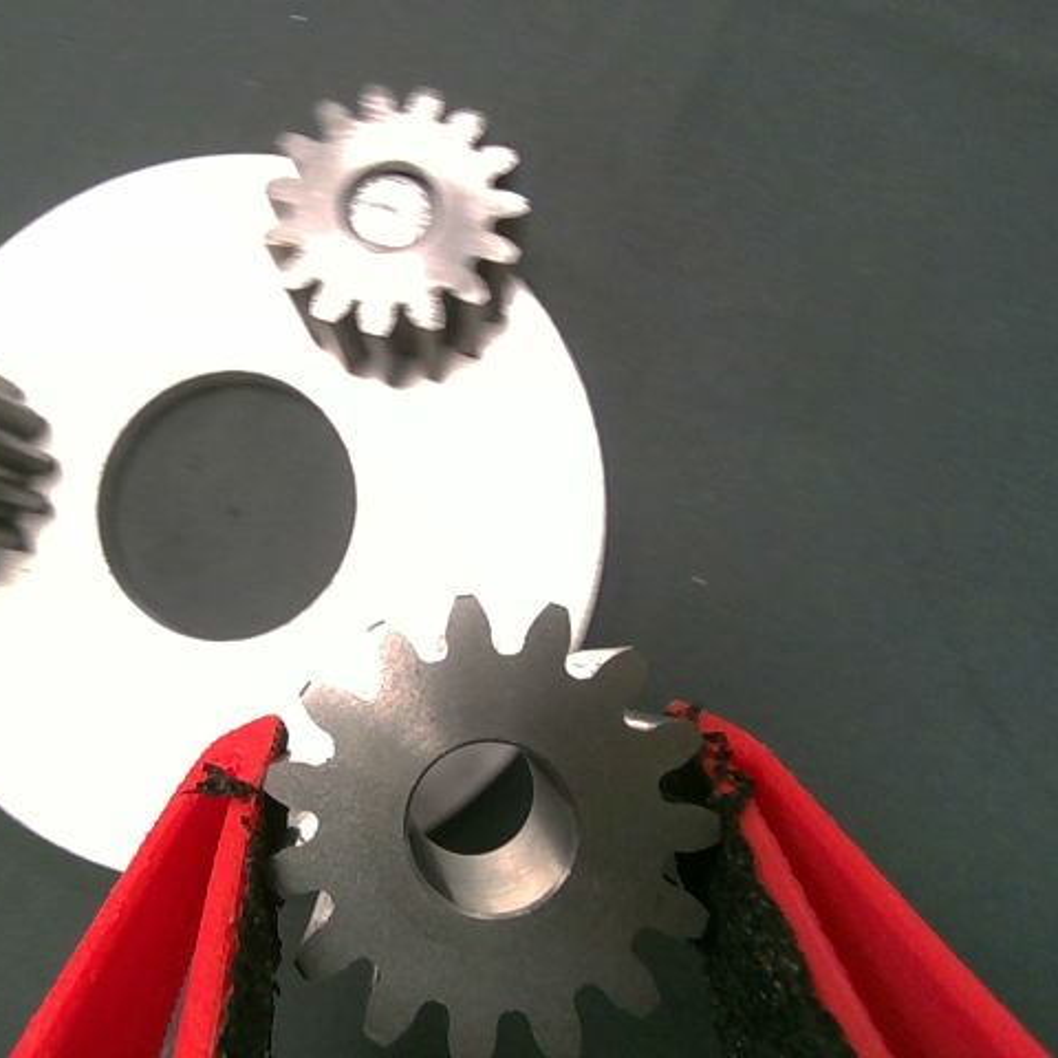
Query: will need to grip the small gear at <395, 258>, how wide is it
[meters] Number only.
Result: 0.04
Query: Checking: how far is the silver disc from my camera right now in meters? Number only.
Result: 0.15
